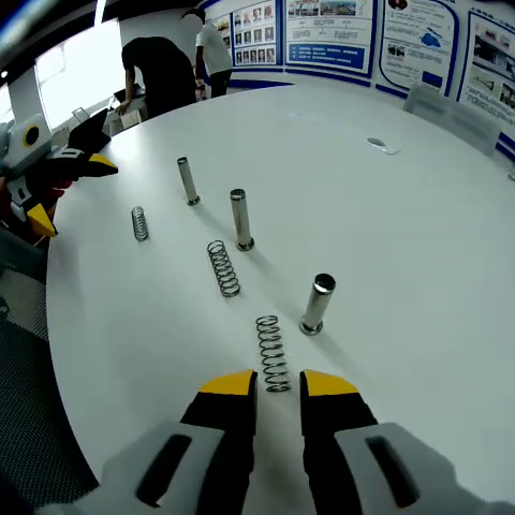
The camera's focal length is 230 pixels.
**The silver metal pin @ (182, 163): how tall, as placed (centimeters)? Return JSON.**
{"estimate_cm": 5.6}

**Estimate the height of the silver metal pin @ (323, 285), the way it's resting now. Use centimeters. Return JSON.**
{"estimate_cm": 6.0}

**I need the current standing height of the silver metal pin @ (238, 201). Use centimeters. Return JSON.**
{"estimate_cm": 5.8}

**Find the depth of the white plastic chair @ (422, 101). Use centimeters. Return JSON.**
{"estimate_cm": 60.1}

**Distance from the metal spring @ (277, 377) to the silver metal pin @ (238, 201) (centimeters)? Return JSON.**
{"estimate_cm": 12.6}

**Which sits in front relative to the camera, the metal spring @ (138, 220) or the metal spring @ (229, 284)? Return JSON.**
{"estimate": "metal spring @ (229, 284)"}

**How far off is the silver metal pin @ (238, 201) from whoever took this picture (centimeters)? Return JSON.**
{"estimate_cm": 15.9}

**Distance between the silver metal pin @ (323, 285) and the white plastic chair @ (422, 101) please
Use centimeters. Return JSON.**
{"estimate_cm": 101.1}

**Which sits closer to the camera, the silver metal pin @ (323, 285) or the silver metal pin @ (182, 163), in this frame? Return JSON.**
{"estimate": "silver metal pin @ (323, 285)"}

